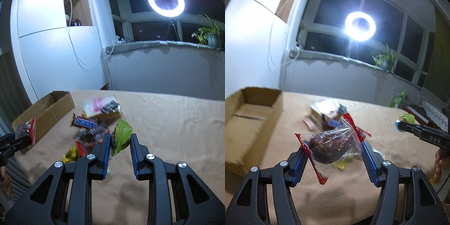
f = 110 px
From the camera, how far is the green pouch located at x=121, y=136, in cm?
10.2 centimetres
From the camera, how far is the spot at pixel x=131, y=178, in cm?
16.0 centimetres
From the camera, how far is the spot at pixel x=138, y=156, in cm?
7.7 centimetres
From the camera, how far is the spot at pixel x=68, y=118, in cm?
35.3 centimetres
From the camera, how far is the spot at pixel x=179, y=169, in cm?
5.6 centimetres
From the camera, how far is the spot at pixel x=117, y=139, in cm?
10.1 centimetres
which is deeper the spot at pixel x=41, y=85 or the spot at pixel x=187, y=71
the spot at pixel x=187, y=71
